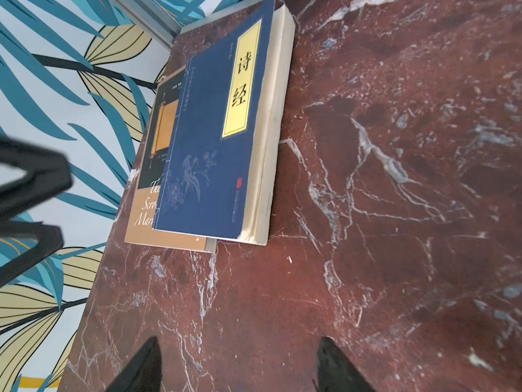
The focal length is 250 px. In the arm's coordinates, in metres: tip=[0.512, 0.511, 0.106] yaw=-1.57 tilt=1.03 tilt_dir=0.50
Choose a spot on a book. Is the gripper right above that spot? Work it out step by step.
Book: pixel (221, 161)
Where the gripper would land: (320, 337)
Error right in the picture: about -0.057 m
Error up in the picture: about 0.122 m
Picture right, in the arm's axes = (cos(yaw), sin(yaw)) = (cos(-1.57), sin(-1.57)) = (0.001, -1.000)
Picture up, in the arm's axes = (-sin(yaw), cos(yaw)) = (1.000, 0.001)
Move = error right * picture right + error up * picture up = -0.057 * (0.001, -1.000) + 0.122 * (1.000, 0.001) = (0.122, 0.057) m
Target = tip + move = (0.512, 0.511) + (0.122, 0.057) = (0.634, 0.568) m
Length of the move = sqrt(0.122^2 + 0.057^2) = 0.135 m
Lined up (within 0.02 m)? 0.135 >= 0.02, so no
